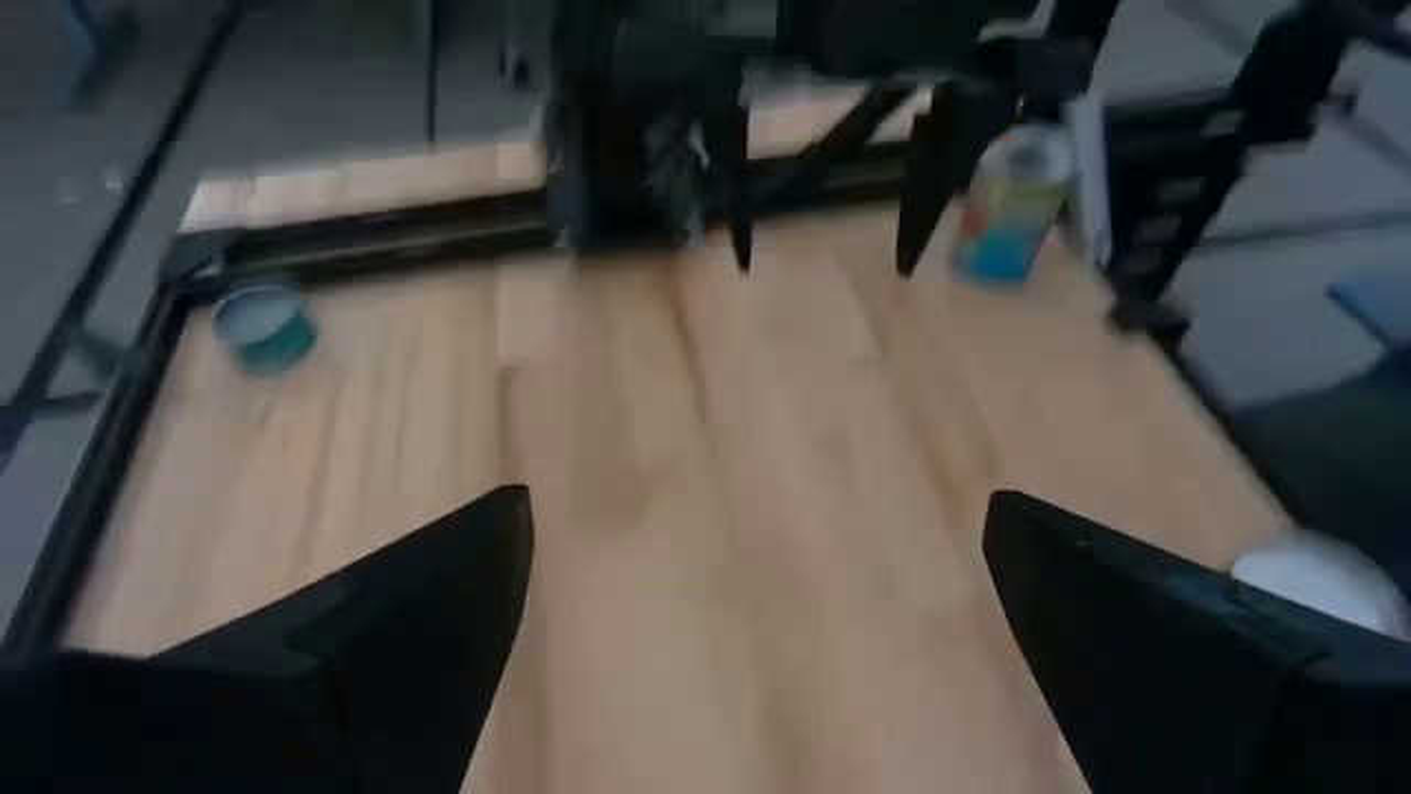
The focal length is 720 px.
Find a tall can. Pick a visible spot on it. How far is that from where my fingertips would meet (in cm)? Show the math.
Where the fingertips would meet: pixel (777, 529), depth ≈ 11.0 cm
Tall can: pixel (1021, 179), depth ≈ 49.1 cm
Ahead = object depth − fingertip depth = 49.1 − 11.0 = 38.1 cm
Right of the fingertips ≈ 20.4 cm
Down from the fingertips ≈ -17.4 cm
Total distance = √(ahead² + right² + down²) = √(38.1² + 20.4² + (-17.4)²) = 46.6 cm
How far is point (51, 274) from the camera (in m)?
1.900
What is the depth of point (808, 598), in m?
0.409
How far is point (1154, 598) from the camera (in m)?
0.074
